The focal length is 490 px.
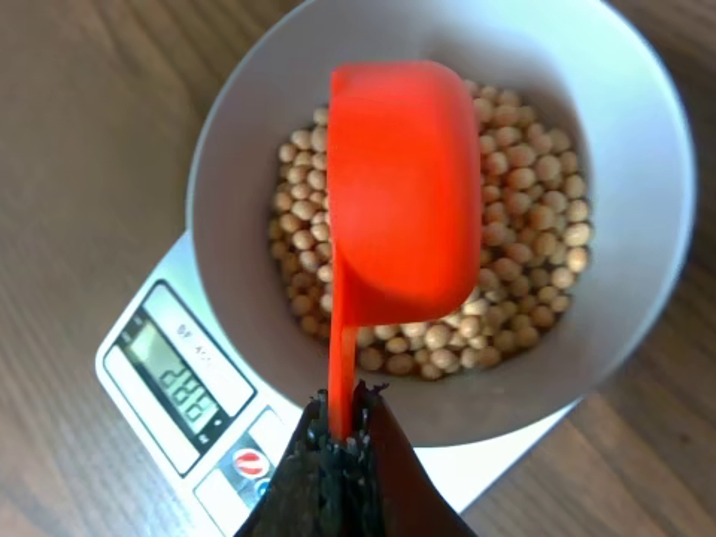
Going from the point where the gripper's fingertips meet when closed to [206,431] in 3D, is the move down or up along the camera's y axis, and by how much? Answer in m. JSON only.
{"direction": "down", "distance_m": 0.033}

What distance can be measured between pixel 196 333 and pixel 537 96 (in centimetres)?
15.4

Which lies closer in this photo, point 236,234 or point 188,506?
point 236,234

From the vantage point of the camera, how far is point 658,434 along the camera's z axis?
170mm

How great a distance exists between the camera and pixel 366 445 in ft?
0.239

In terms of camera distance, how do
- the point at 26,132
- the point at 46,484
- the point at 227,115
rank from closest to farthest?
the point at 227,115 → the point at 46,484 → the point at 26,132

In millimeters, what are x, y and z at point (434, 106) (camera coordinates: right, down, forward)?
(15, -32, 97)

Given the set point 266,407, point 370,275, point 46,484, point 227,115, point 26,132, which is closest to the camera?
point 370,275

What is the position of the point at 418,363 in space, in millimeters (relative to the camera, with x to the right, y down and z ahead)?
(18, 29, 149)

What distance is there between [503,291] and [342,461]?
8.9cm

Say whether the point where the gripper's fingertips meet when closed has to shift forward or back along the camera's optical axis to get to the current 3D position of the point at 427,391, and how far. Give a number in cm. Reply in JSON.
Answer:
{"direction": "forward", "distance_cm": 4.4}

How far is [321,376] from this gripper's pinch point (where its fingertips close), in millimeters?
46

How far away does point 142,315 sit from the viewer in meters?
0.210

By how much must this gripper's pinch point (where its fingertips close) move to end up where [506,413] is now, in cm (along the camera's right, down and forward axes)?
(4.2, 0.2, 2.7)

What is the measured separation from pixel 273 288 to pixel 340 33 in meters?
0.080

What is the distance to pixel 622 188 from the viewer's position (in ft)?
0.424

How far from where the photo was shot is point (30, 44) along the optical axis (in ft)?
0.909

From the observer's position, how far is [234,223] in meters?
0.148

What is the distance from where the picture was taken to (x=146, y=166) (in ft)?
0.798

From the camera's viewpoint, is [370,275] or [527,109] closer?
[370,275]

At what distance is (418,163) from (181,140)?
0.592 feet

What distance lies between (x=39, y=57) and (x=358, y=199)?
282 mm

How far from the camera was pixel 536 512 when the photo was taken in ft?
0.583

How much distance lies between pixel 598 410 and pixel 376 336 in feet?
0.290

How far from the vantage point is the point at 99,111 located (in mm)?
256

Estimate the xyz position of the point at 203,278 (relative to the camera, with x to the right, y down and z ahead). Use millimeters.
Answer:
(-43, 3, 132)

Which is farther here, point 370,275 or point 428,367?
point 428,367
